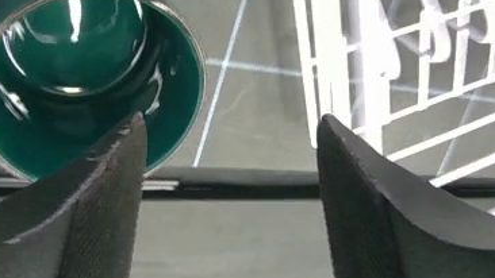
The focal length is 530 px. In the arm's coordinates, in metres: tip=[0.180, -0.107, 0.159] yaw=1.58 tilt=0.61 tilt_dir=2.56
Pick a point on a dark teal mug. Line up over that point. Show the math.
Dark teal mug: at (80, 47)
Where the gripper would land: (132, 5)
Gap right in the image ≈ -0.027 m
Gap up in the image ≈ -0.021 m
Image right, in the arm's axes = (cos(yaw), sin(yaw)) = (cos(1.58), sin(1.58)) = (-0.009, 1.000)
Image up, in the arm's axes = (-sin(yaw), cos(yaw)) = (-1.000, -0.009)
Move = gap right × image right + gap up × image up = -0.027 × (-0.009, 1.000) + (-0.021) × (-1.000, -0.009) = (0.021, -0.027) m
New position = tip + move = (0.180, -0.107) + (0.021, -0.027) = (0.201, -0.134) m
Length of the move = √(0.021² + (-0.027)²) = 0.034 m
Lined up to begin with (within 0.02 m)? 0.034 ≥ 0.02, so no
